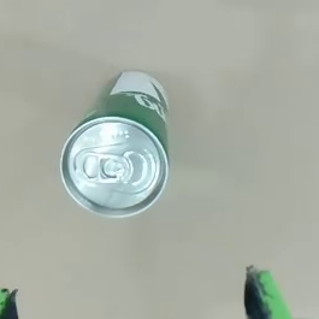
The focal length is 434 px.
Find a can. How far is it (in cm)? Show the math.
Location: (116, 164)
Endpoints: (65, 143), (167, 143)
Apparent size = 167 - 65 = 102 px
Actual size ≈ 4.9 cm
Distance = focal length × actual size / apparent size = 434 × 4.9 / 102 = 20.8 cm
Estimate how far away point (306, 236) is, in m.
0.363
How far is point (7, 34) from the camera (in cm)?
31.0
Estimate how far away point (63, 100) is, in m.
0.328
